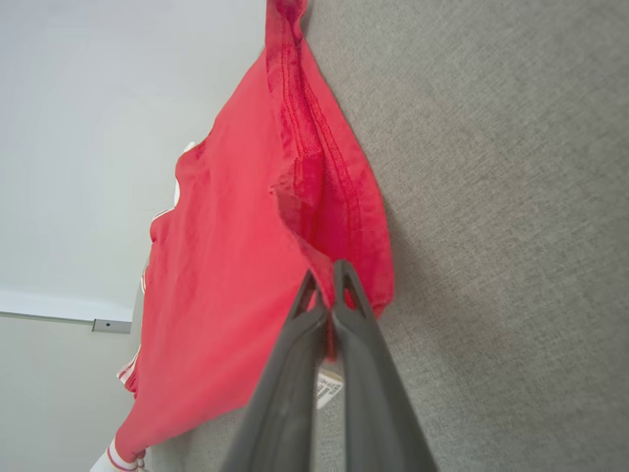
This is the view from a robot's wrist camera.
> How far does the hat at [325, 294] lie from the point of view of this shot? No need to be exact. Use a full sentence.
I don't see the hat anywhere in the frame.
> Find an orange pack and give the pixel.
The camera can't see the orange pack from here.
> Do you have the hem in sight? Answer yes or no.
yes
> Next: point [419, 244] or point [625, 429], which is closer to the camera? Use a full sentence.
Depth-wise, of point [419, 244] and point [625, 429], the nearer is point [625, 429].
